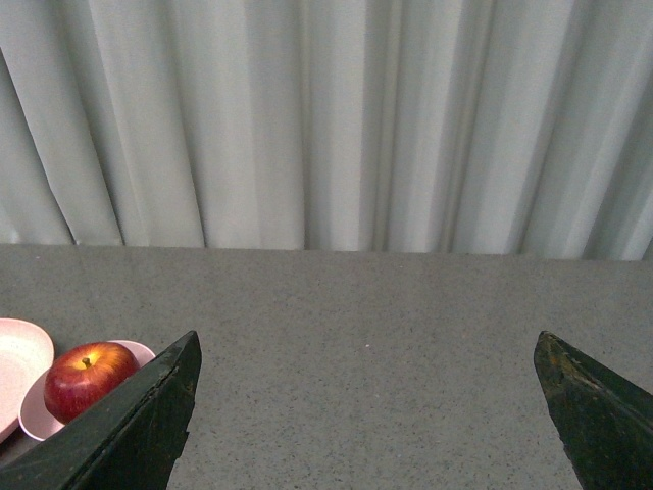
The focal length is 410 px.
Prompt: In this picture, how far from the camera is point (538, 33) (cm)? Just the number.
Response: 54.3

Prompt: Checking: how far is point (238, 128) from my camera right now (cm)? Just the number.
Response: 59.9

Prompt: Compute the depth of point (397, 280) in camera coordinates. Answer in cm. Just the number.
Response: 62.9

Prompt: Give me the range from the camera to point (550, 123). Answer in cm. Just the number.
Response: 61.5

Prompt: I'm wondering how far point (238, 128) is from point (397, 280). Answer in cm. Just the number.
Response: 33.1

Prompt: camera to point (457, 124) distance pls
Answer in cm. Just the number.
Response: 61.8

